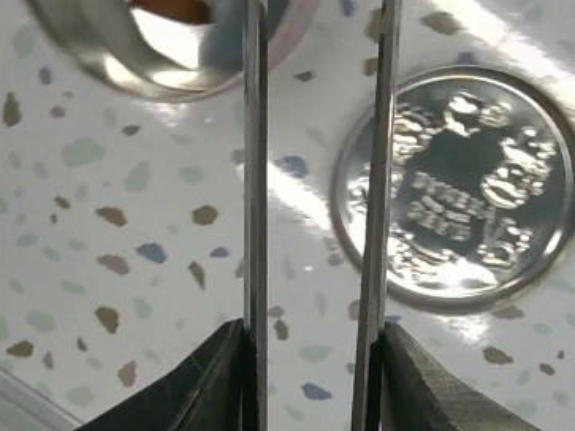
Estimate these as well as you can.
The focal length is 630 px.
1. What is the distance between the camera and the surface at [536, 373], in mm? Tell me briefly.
Seen from the camera, the surface at [536, 373] lies at a depth of 365 mm.
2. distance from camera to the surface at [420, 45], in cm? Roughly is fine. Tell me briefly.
The range from the camera to the surface at [420, 45] is 33 cm.
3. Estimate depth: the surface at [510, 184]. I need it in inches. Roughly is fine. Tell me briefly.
The camera is separated from the surface at [510, 184] by 13 in.
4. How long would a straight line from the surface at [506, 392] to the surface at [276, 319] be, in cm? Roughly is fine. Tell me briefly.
Measured in 3D, the distance from the surface at [506, 392] to the surface at [276, 319] is 15 cm.
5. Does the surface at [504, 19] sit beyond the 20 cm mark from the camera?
Yes
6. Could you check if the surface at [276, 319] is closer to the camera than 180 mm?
No
